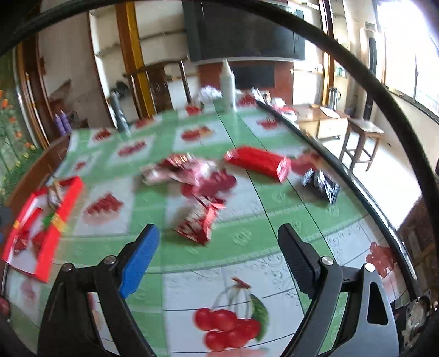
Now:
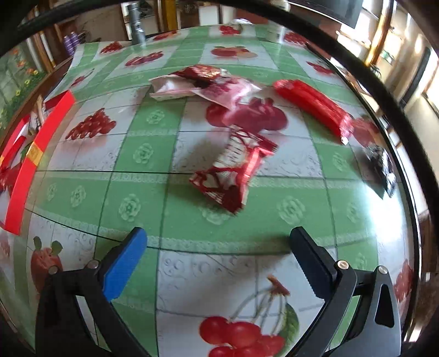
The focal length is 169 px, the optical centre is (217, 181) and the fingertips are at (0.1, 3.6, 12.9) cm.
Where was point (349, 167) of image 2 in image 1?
[287, 197]
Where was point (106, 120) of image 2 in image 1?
[114, 200]
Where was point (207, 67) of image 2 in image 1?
[178, 157]
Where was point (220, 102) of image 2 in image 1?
[188, 182]
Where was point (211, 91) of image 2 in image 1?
[182, 175]
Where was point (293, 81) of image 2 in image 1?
[240, 149]
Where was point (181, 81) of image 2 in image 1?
[162, 170]
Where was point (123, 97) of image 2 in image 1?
[123, 184]
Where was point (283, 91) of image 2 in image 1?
[232, 160]
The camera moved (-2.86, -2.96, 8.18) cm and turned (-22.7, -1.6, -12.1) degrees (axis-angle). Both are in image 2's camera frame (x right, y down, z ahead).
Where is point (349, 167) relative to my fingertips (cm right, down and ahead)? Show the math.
Match in image 1: (287, 197)
Lens distortion: too large to triangulate
Estimated depth ≈ 13.6 cm
Right of the camera ≈ 13.7 cm
Down from the camera ≈ -1.5 cm
Offset = (right, down, depth) - fingertips = (13.7, -1.5, 13.6) - (0.1, 3.6, 12.9) = (13.6, -5.1, 0.7) cm
Between the fingers? no
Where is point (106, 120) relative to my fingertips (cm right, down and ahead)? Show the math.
Match in image 1: (114, 200)
Lens distortion: too large to triangulate
Estimated depth ≈ 16.7 cm
Right of the camera ≈ -13.9 cm
Down from the camera ≈ -7.6 cm
Offset = (right, down, depth) - fingertips = (-13.9, -7.6, 16.7) - (0.1, 3.6, 12.9) = (-14.0, -11.2, 3.8) cm
Between the fingers? no
